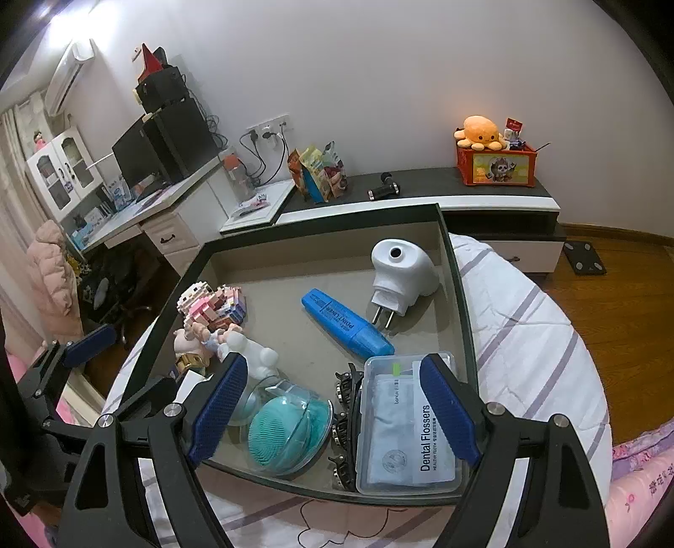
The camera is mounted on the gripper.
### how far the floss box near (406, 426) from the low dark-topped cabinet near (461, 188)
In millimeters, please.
1007 millimeters

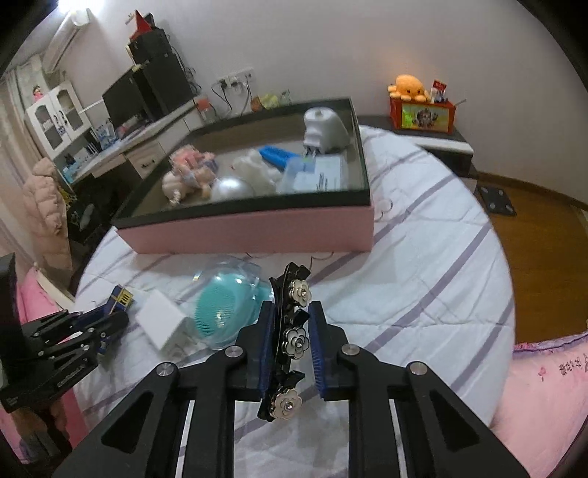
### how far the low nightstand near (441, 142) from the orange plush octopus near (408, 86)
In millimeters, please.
298 millimeters

